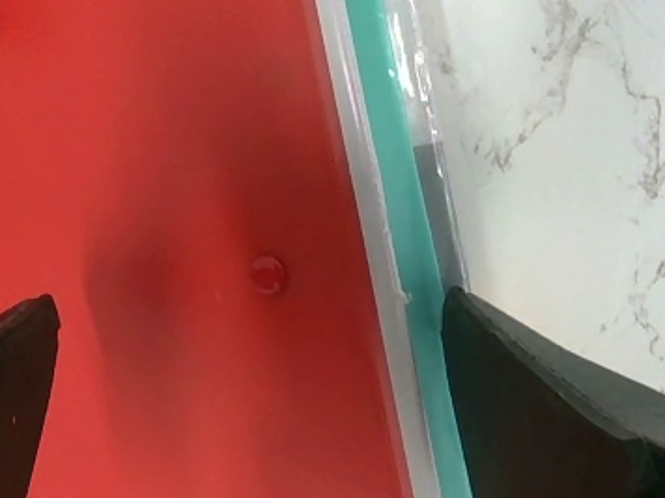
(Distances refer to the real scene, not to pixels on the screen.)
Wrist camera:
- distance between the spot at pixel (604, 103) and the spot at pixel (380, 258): 2.6 inches.
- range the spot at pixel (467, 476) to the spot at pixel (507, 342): 1.3 inches.
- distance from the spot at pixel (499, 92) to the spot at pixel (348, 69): 2.1 inches.
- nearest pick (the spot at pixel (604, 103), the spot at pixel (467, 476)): The spot at pixel (467, 476).
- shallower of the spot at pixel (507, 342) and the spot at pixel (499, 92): The spot at pixel (507, 342).
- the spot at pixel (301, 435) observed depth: 5.8 inches.
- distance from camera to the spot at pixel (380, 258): 5.2 inches.
